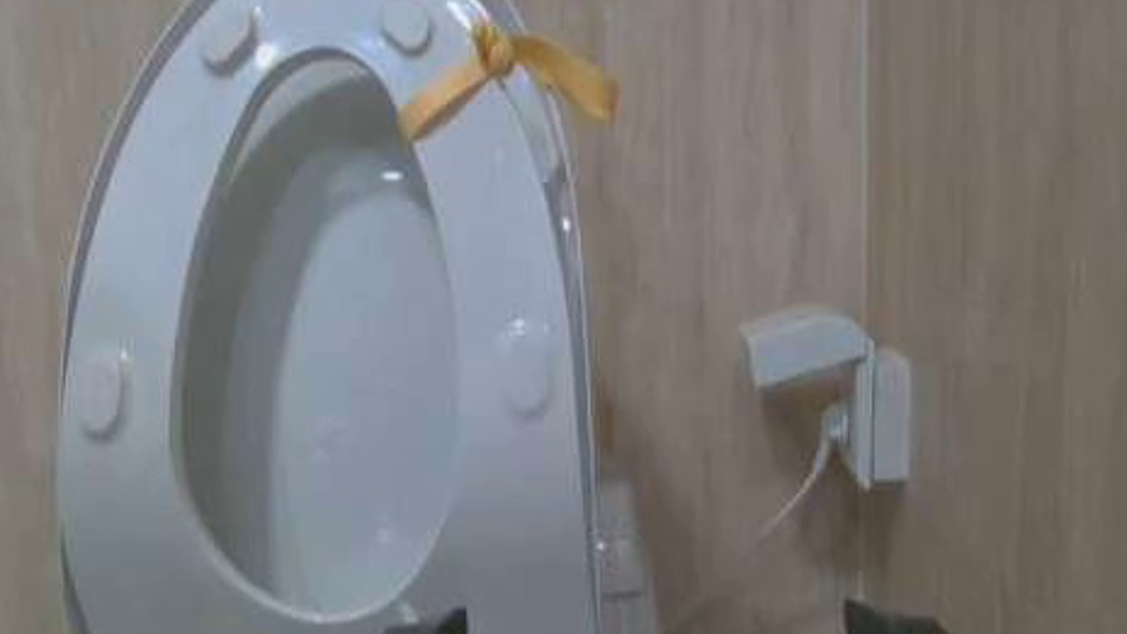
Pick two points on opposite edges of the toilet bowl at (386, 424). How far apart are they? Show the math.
True size ≈ 36.3 cm
Opposite edges: (59, 446), (587, 412)
Size in pixels = sqrt((587 - 59)^2 + (446 - 412)^2) = 529 px
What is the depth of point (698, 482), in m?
0.915
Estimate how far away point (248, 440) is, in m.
0.601
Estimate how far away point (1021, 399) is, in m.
0.547
